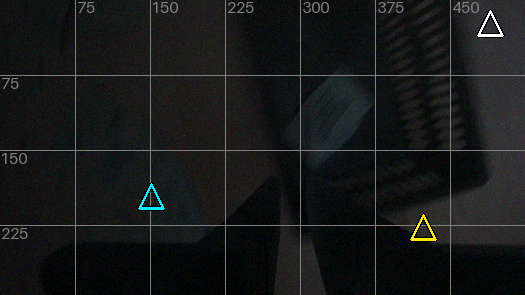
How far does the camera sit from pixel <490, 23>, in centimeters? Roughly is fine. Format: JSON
{"answer_cm": 19}
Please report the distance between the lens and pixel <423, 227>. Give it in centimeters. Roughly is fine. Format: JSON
{"answer_cm": 21}
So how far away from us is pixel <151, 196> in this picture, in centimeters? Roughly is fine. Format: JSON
{"answer_cm": 18}
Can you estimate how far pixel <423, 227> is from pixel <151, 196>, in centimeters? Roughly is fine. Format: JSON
{"answer_cm": 21}
